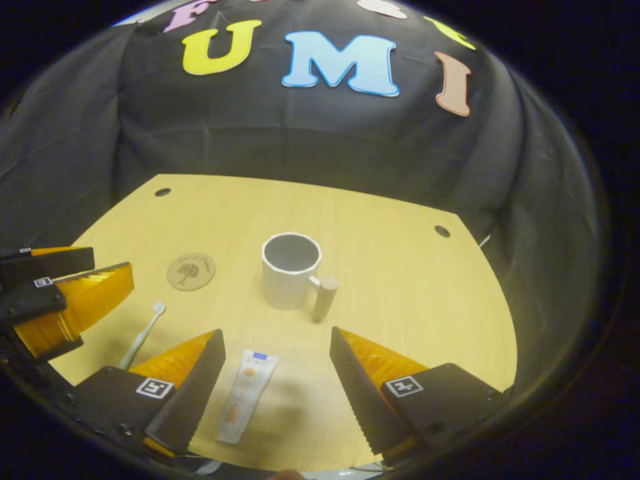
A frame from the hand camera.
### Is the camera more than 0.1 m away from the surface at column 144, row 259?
yes

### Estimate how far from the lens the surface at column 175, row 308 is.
25.5 cm

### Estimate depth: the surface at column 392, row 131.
55.1 cm

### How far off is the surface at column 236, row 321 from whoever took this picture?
26.4 cm

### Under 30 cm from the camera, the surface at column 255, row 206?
no

